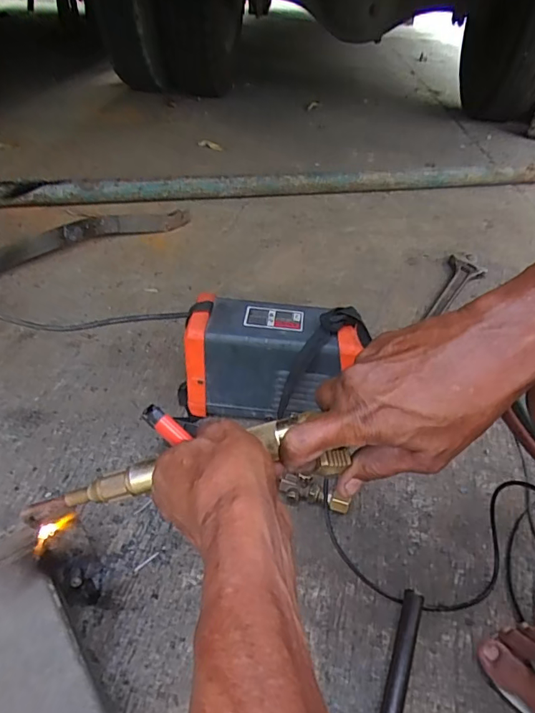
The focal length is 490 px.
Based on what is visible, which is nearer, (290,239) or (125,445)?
(125,445)

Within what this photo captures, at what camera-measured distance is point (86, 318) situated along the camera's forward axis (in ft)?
2.988

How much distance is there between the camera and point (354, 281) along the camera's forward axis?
1095 mm

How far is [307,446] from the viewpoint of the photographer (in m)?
0.290

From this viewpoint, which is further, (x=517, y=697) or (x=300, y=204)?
(x=300, y=204)

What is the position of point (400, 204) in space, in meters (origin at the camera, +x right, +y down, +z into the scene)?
(0.405, -0.464, 1.485)

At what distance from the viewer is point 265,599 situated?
0.205 meters

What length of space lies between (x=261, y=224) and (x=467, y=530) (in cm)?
91.4

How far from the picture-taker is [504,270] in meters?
1.177

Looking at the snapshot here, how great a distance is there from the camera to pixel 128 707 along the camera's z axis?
468 millimetres

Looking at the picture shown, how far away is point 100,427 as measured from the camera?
0.720 meters

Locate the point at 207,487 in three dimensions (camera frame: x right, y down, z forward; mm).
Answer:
(-33, 71, 263)

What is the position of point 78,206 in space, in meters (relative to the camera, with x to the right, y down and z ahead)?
(-0.484, -0.384, 1.247)

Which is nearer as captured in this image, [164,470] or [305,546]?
[164,470]

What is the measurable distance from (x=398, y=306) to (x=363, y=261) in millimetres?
190

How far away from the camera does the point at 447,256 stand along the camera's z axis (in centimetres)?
122.2

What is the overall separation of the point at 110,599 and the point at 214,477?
37.5 centimetres

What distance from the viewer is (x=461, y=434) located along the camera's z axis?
28.3cm

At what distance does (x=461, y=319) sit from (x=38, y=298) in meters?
0.873

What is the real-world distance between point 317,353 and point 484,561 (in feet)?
1.077

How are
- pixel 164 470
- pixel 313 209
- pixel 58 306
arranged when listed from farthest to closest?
pixel 313 209, pixel 58 306, pixel 164 470

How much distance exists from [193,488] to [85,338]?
0.656 metres

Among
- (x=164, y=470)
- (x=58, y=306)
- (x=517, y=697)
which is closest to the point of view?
(x=164, y=470)
